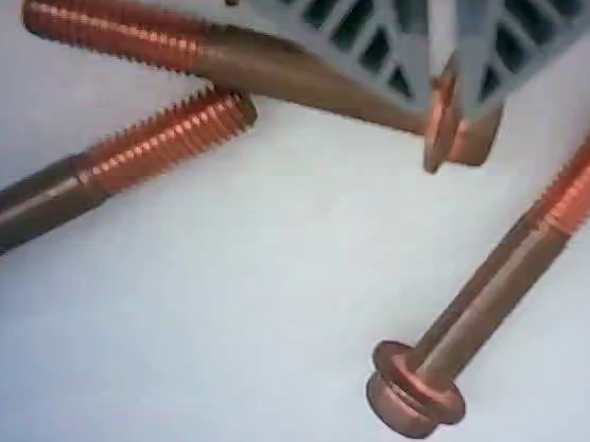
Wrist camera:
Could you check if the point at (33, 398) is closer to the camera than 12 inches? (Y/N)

Y.

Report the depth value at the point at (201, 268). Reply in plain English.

The point at (201, 268) lies at roughly 5.6 inches from the camera.

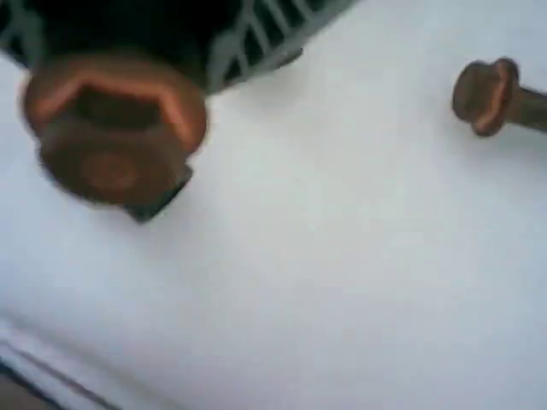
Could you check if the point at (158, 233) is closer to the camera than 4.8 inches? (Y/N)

N.

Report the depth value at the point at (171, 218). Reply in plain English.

The point at (171, 218) lies at roughly 8.8 inches from the camera.

